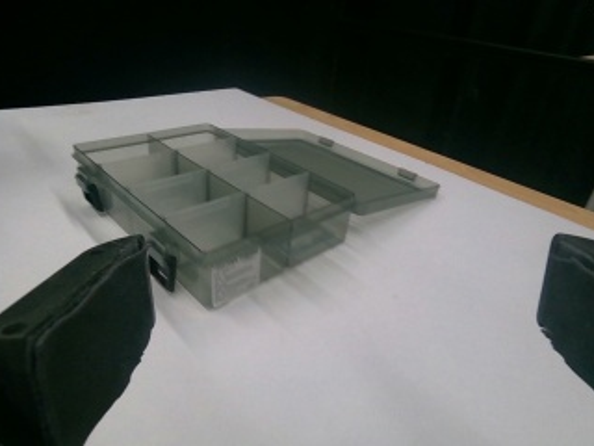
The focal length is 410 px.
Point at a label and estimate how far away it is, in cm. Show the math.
Pixel: (238, 274)
Edge pixels: (212, 289), (260, 264)
Apparent span = sqrt((260 - 212)**2 + (289 - 264)**2) = 54 px
True span ~ 3.3 cm
Depth = focal length * true span / apparent span = 410 * 3.3 / 54 = 25.1 cm
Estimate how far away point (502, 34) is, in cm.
140.7
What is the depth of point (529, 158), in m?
1.507
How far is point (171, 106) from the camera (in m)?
0.598
